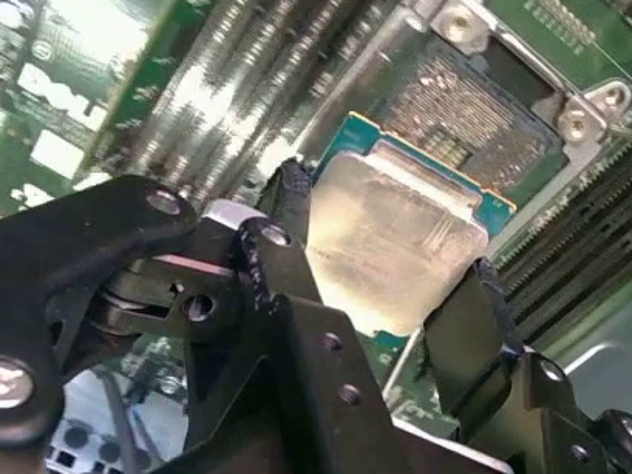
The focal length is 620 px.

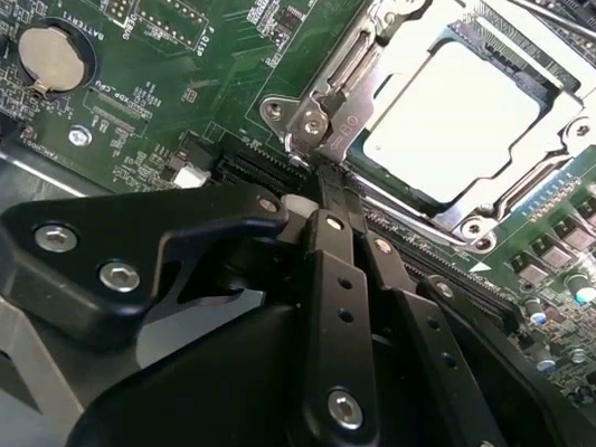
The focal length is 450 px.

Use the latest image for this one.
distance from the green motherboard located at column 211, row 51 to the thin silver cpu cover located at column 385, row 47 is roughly 0.052 m
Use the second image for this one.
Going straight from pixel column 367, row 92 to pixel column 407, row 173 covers 0.031 m.
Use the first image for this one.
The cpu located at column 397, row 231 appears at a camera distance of 0.140 m.
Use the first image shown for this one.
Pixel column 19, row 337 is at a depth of 0.067 m.
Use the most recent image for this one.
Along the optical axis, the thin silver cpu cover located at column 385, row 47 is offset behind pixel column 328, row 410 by 0.063 m.
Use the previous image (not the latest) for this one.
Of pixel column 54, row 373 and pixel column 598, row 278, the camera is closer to pixel column 54, row 373.
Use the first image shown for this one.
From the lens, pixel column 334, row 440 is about 0.068 m away.
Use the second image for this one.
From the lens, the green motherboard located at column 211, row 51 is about 0.135 m away.
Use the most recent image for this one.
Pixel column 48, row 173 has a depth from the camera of 0.159 m.
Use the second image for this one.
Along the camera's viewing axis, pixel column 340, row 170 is 0.152 m out.
